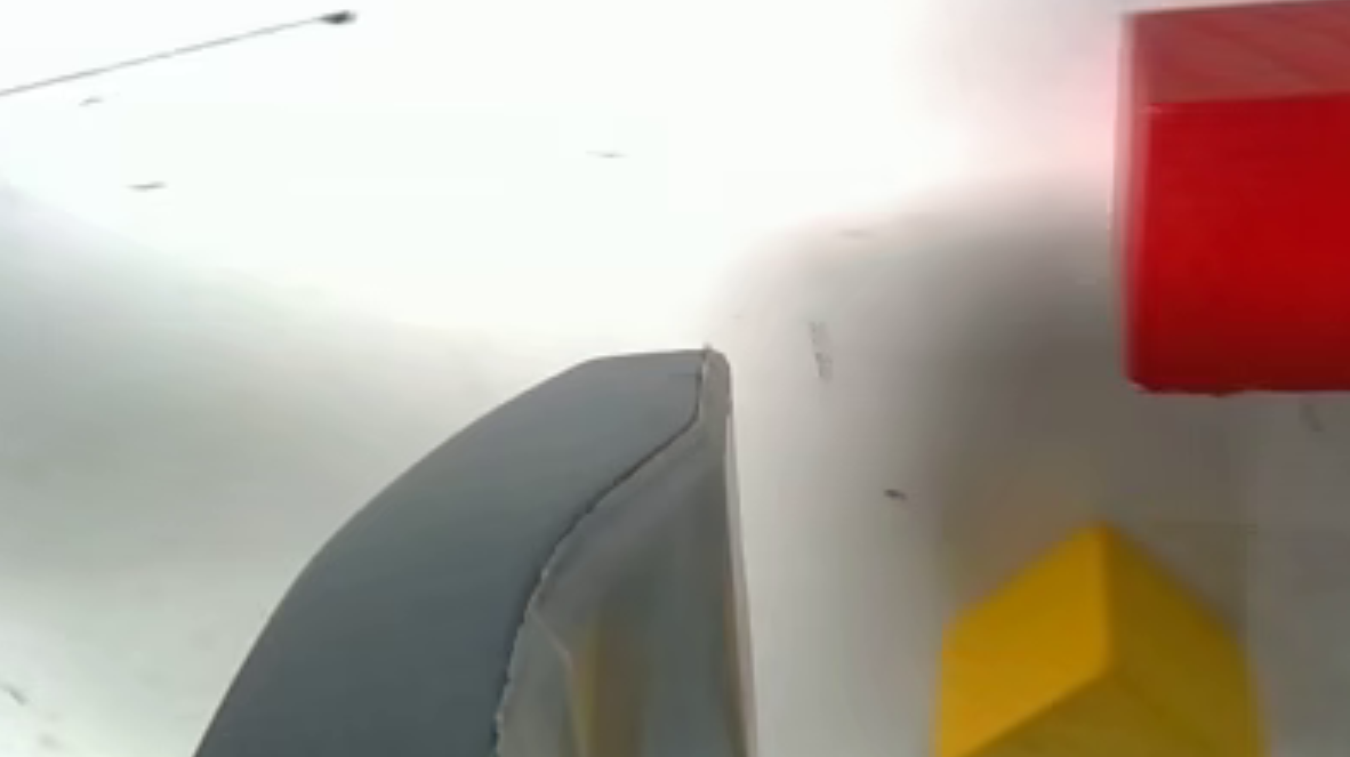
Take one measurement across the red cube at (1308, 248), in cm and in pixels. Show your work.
Physical size ~ 5.3 cm
Endpoints: (1308, 1), (1308, 392)
Apparent size = 392 - 1 = 391 px
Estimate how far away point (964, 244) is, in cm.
21.5
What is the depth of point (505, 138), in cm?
22.0
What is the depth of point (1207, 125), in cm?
15.7
